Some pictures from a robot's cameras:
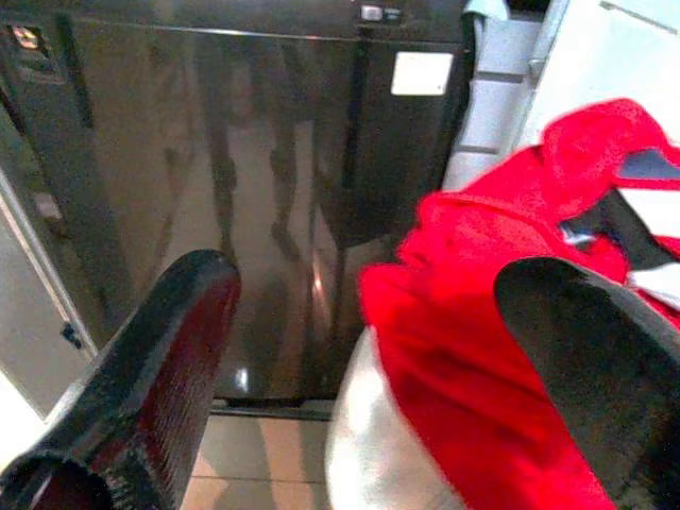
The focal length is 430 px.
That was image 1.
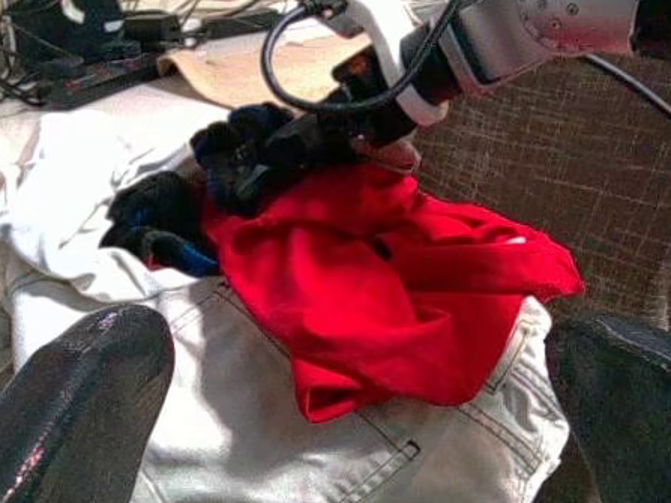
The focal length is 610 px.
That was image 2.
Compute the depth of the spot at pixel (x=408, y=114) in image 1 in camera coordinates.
51.8 centimetres
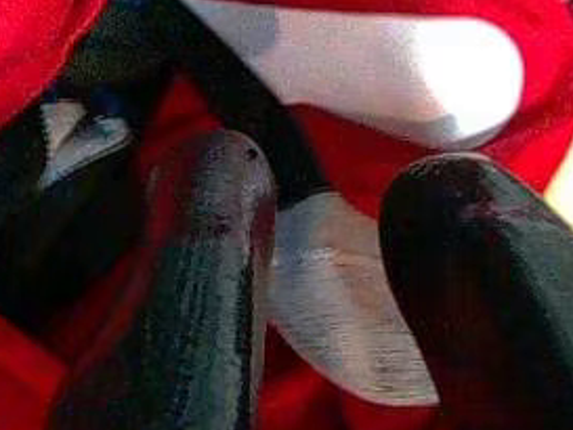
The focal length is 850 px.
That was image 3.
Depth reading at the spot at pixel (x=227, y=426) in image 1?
86.7 centimetres
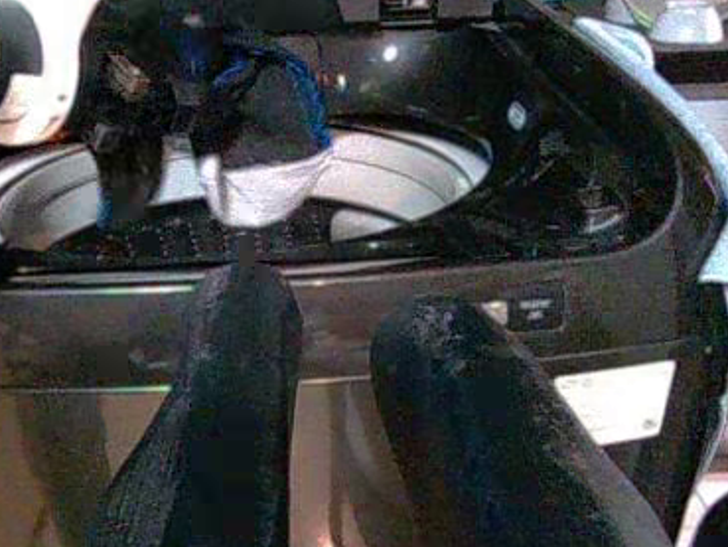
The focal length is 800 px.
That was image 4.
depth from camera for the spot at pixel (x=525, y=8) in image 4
66.0 centimetres
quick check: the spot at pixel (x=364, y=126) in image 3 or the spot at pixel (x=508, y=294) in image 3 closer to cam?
The spot at pixel (x=508, y=294) in image 3
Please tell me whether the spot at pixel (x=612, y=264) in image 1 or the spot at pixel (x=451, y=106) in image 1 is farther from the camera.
The spot at pixel (x=451, y=106) in image 1
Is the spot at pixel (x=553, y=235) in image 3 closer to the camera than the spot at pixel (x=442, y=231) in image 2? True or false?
True
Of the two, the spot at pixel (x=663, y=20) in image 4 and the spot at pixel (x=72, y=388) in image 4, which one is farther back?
The spot at pixel (x=663, y=20) in image 4
